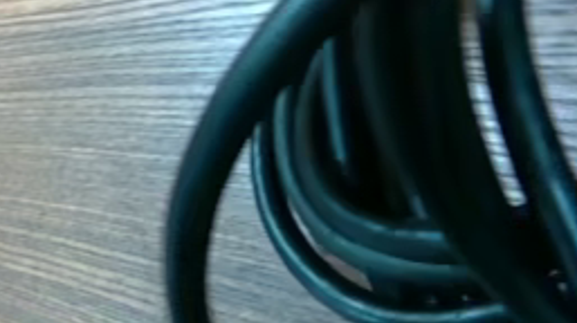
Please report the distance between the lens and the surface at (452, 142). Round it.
approximately 9 centimeters
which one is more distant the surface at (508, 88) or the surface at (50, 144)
the surface at (50, 144)
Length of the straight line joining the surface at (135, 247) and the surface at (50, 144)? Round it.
approximately 5 centimeters
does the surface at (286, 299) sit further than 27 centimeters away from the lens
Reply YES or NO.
NO
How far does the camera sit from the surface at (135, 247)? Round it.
approximately 17 centimeters
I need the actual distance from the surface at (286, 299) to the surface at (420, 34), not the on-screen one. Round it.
approximately 7 centimeters
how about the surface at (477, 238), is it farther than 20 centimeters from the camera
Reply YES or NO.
NO
